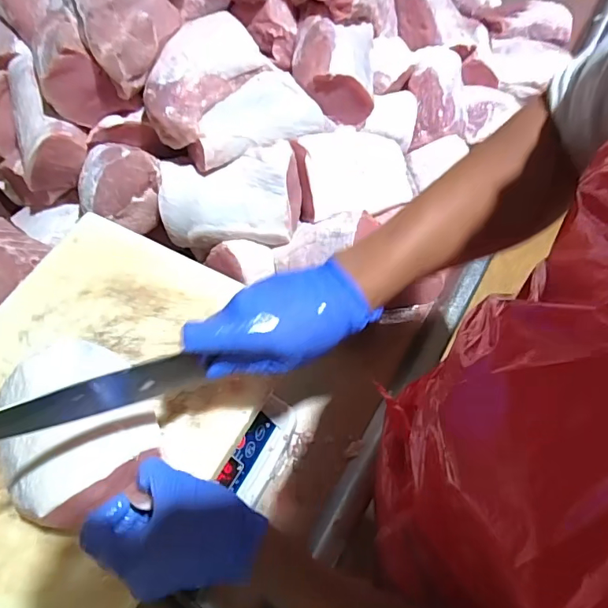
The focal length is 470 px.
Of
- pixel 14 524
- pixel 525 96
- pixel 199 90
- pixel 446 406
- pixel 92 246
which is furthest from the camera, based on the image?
pixel 525 96

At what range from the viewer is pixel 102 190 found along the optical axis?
24.34 inches

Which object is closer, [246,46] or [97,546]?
[97,546]

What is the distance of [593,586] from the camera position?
150 mm

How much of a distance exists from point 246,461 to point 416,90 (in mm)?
628

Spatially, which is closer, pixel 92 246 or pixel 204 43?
pixel 92 246

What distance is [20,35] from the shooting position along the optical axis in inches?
32.10

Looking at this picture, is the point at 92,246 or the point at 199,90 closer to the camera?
the point at 92,246

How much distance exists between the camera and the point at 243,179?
0.629 meters

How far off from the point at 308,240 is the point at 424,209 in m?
0.273

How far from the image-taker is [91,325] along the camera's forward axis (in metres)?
0.492

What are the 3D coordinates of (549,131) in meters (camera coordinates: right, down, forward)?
(0.176, -0.120, 0.366)

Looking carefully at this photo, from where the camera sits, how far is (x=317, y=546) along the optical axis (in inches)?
19.86

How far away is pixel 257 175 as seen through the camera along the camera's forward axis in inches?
24.77

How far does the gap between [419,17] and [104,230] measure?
62.5 centimetres

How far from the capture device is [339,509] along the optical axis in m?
0.519

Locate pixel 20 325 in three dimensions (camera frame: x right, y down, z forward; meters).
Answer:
(-0.305, 0.027, 0.491)

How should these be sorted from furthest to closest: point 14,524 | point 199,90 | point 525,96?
point 525,96 → point 199,90 → point 14,524

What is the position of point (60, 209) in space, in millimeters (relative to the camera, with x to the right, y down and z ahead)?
(-375, -139, 726)

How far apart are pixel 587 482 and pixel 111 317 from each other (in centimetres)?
45.1

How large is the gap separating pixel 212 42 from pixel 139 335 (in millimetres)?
405

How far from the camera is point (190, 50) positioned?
2.063 feet

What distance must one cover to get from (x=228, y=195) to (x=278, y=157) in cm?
8.1
